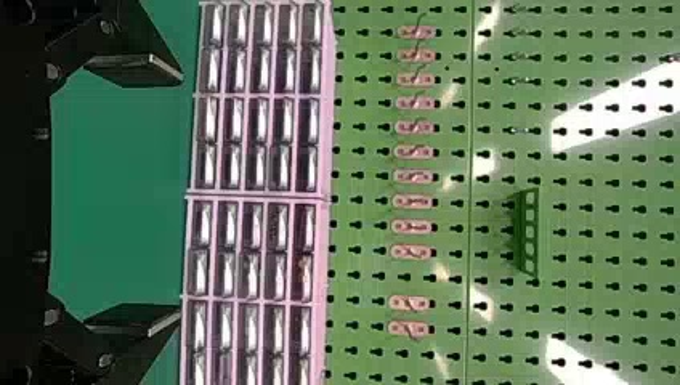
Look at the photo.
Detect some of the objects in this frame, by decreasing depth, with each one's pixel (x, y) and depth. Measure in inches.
- green pegboard: [522, 228]; 25.7 in
- pink compartment organizer: [259, 194]; 21.9 in

